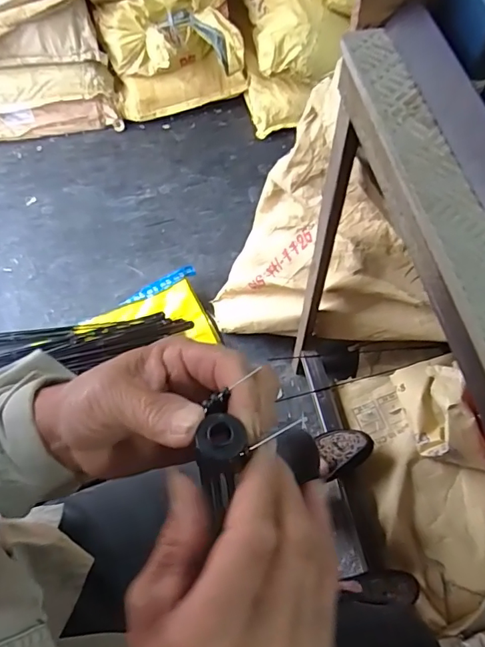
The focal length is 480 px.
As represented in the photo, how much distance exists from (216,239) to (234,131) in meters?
0.445

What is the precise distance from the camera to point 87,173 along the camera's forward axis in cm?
165.0

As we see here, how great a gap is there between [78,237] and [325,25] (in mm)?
943

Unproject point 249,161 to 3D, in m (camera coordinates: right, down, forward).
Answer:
(0.023, -0.496, 1.588)

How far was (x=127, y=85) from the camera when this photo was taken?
160.8 centimetres

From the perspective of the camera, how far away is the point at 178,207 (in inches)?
59.47

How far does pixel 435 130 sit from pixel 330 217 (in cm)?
27.7

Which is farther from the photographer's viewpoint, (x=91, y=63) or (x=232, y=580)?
(x=91, y=63)

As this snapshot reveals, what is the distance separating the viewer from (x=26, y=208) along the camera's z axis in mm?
1533

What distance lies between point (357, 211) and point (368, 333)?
291 millimetres

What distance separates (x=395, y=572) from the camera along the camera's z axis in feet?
2.683

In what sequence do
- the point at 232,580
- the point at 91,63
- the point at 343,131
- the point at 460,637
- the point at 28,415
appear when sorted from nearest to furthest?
the point at 232,580 < the point at 28,415 < the point at 343,131 < the point at 460,637 < the point at 91,63

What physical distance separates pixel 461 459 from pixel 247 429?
857 mm

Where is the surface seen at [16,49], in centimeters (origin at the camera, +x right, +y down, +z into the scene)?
(-62.5, -74.0, 142.8)

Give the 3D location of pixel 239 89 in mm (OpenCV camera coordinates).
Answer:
(-9, -751, 1682)

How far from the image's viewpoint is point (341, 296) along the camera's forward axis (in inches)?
37.31

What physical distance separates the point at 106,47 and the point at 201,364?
5.145ft

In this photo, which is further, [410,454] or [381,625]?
[410,454]

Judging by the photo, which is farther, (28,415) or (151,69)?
(151,69)

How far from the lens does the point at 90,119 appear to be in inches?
65.45

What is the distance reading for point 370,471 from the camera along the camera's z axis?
0.970 metres

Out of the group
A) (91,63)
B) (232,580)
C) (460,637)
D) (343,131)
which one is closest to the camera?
(232,580)

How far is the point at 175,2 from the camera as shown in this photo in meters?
1.492
